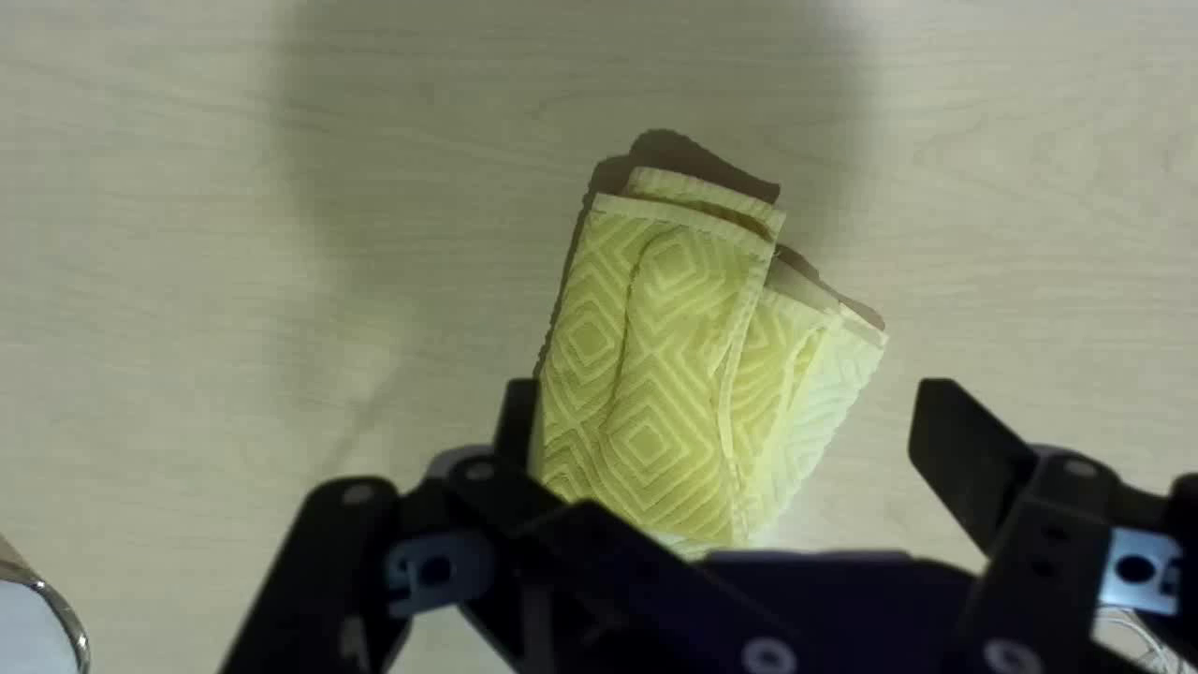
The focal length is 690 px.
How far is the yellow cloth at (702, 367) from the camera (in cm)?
45.2
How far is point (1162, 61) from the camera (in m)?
0.404
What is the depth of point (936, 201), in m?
0.429
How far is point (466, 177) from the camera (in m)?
0.436
